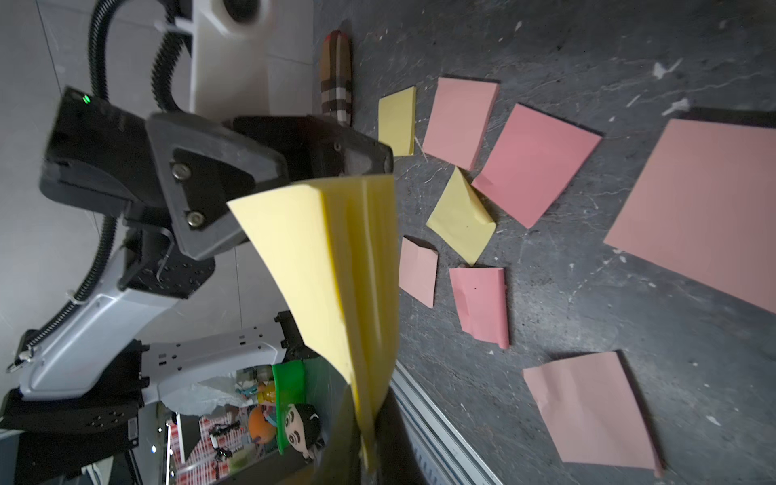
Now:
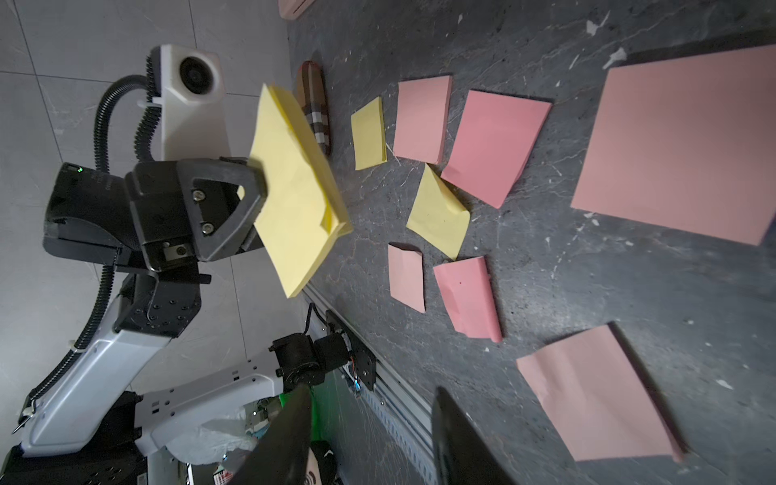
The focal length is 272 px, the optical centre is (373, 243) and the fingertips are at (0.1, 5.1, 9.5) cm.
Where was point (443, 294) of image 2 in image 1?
[455, 295]
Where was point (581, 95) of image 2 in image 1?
[634, 135]
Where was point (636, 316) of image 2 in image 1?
[645, 349]
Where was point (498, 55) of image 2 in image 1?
[554, 74]
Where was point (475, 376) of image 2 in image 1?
[476, 373]
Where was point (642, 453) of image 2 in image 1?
[625, 464]
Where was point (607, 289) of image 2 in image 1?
[621, 321]
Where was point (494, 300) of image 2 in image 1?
[507, 310]
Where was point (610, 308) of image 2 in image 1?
[621, 338]
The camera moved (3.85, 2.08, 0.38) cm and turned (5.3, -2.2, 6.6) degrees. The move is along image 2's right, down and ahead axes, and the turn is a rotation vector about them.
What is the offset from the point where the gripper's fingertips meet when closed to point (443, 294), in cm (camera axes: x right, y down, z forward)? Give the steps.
Match in image 1: (455, 295)
Lens distortion: small
With the camera's turn undone = (455, 295) rotated by (-5.3, 2.2, -6.6) degrees = (476, 312)
Disparity in x = 476 - 443 = 33 px
Pixels from centre = 476 - 373 = 103 px
Depth = (focal length * move right - pixels from centre * move ahead) / disparity = (272 * 3.85 - 103 * 0.38) / 33 = (1047.2 - 39.14) / 33 = 1008.06 / 33 = 30.5 cm
Right of the camera: about 7.8 cm
Down from the camera: about 5.4 cm
From the fingertips = (right, down, depth) - fingertips = (7.8, 5.4, 30.5) - (0.1, 5.1, 9.5) = (7.7, 0.3, 21.0) cm
Between the fingers? no
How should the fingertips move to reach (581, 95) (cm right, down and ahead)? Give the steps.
Match in image 1: (634, 135)
Lens distortion: small
With the camera's turn undone = (634, 135) rotated by (-5.3, 2.2, -6.6) degrees = (632, 130)
Disparity in x = 632 - 581 = 51 px
Pixels from centre = 632 - 373 = 259 px
Depth = (focal length * move right - pixels from centre * move ahead) / disparity = (272 * 3.85 - 259 * 0.38) / 51 = (1047.2 - 98.42) / 51 = 948.78 / 51 = 18.6 cm
Right of the camera: about 14.3 cm
Down from the camera: about -9.4 cm
From the fingertips = (right, down, depth) - fingertips = (14.3, -9.4, 18.6) - (0.1, 5.1, 9.5) = (14.2, -14.5, 9.1) cm
Between the fingers? no
